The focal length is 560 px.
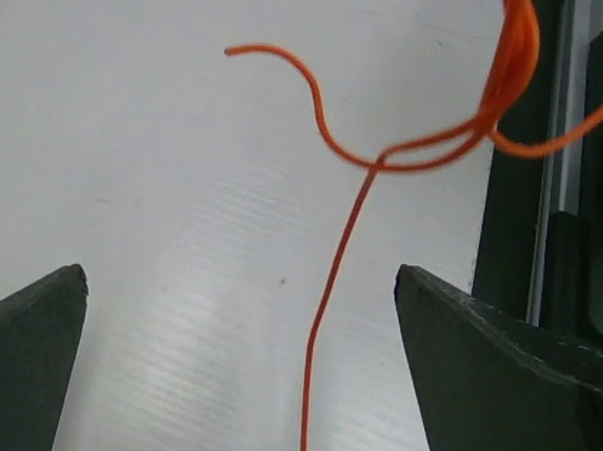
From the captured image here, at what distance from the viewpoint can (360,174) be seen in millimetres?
273

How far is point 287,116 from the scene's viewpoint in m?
0.277

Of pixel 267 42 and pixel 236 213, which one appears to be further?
pixel 267 42

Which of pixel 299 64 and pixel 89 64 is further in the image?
pixel 299 64

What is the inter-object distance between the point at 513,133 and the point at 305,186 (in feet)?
0.421

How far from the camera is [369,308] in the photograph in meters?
0.246

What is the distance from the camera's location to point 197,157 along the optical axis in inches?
10.05

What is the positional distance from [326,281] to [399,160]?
7.7 centimetres

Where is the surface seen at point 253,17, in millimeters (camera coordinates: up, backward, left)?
(112, -299, 26)

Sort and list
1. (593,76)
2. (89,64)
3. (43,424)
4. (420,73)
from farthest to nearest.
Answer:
(593,76) > (420,73) > (89,64) > (43,424)

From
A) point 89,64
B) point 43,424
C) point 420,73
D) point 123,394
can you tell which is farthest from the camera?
point 420,73

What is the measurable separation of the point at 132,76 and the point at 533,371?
0.234 metres

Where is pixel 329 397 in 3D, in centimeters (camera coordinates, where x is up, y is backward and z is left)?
(-6.8, -22.5, -1.1)

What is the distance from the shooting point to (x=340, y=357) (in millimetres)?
233

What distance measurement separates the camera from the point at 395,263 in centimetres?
25.8

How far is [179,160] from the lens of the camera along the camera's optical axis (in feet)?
0.828

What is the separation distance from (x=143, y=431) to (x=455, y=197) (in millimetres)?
179

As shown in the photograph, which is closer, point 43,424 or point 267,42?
point 43,424

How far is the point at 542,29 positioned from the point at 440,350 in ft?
1.019

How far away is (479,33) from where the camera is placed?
335mm

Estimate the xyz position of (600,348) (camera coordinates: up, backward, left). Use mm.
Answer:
(-55, -261, -132)

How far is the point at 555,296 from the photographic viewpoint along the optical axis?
268mm

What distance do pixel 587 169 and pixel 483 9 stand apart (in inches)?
4.58
